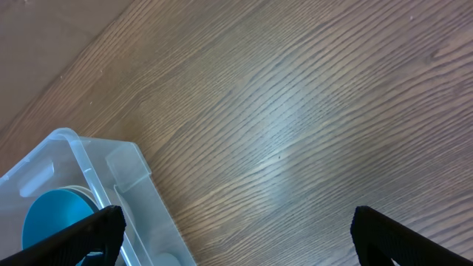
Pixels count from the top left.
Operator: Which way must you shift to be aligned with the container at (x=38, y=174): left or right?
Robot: Left.
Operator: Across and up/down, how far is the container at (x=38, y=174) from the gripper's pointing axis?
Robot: Left: 30.5 cm, then down: 14.2 cm.
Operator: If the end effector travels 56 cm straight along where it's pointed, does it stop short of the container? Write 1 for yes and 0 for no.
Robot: 0
